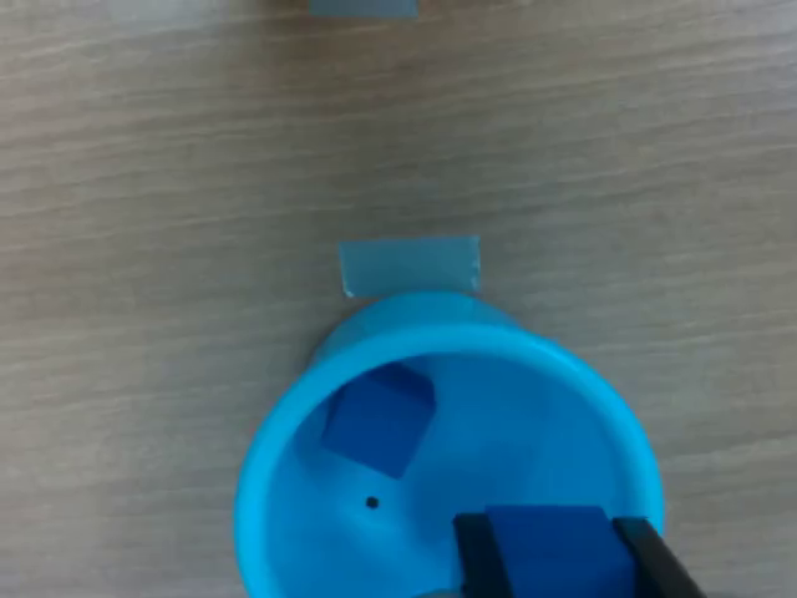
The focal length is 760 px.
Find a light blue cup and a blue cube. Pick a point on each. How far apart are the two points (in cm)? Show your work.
Light blue cup: pixel (529, 429), depth ~ 24.3 cm
Blue cube: pixel (380, 414), depth ~ 21.5 cm
Gap in the image plane ~ 4.8 cm
Depth gap = 24.3 - 21.5 = 2.8 cm
Distance = sqrt(gap in the image plane**2 + depth gap**2) = sqrt(4.8**2 + 2.8**2) = 5.6 cm
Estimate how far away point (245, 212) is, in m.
0.233
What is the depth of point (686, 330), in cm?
24.7
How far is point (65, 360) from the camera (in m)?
0.242
